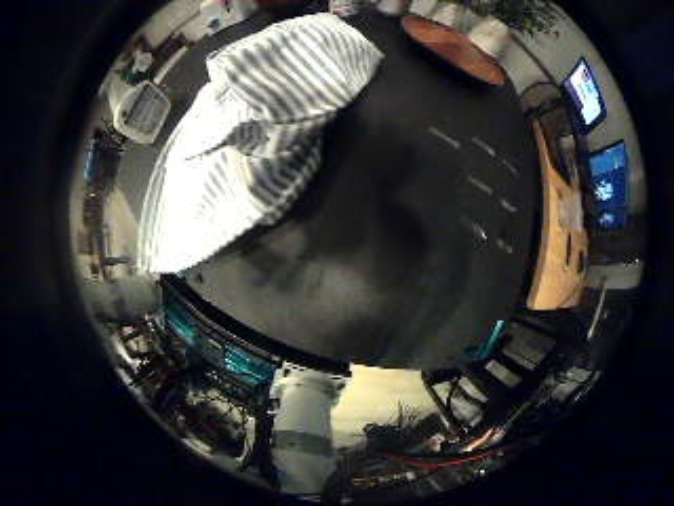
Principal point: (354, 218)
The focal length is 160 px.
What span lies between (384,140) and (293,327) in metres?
0.245

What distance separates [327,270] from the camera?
0.159 meters

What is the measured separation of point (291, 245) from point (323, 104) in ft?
0.471

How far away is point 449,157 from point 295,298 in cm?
25.7

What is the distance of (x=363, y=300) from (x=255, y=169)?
16.1 centimetres

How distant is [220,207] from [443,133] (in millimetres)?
284

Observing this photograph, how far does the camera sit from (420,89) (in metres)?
0.197

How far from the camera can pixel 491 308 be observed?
0.577 feet

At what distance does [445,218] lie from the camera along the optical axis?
0.586 ft

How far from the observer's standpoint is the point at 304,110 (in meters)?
0.121

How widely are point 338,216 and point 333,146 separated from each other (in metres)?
0.081

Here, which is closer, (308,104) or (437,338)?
(308,104)

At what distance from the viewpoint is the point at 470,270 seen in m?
0.176

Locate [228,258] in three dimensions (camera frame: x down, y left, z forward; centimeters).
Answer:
(5.0, 15.3, 14.7)

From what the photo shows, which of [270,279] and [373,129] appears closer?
[270,279]

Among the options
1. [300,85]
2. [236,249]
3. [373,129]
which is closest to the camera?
[300,85]

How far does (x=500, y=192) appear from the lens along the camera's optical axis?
0.194 m

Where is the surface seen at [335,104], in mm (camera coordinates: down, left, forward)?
(-105, 22, 129)

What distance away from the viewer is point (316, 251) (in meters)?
0.160

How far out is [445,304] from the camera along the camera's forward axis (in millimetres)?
168

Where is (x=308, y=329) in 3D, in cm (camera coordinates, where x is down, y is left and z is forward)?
(13.0, 5.7, 14.9)

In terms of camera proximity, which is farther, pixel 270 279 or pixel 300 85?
pixel 270 279

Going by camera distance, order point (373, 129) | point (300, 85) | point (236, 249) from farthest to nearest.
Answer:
point (373, 129) → point (236, 249) → point (300, 85)
